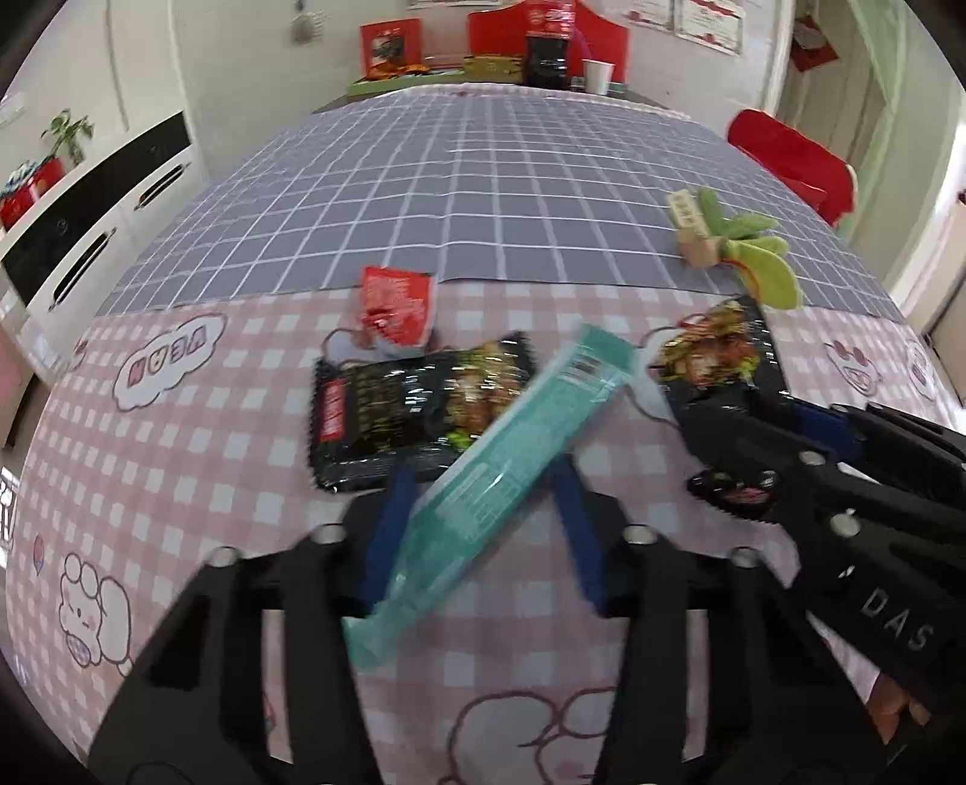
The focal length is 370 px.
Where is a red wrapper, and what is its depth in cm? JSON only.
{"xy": [396, 308], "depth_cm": 15.7}
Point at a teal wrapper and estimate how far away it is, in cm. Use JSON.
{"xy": [514, 459], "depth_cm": 12.2}
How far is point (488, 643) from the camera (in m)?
0.092
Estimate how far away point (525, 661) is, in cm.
8.8
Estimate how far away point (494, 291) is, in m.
0.189
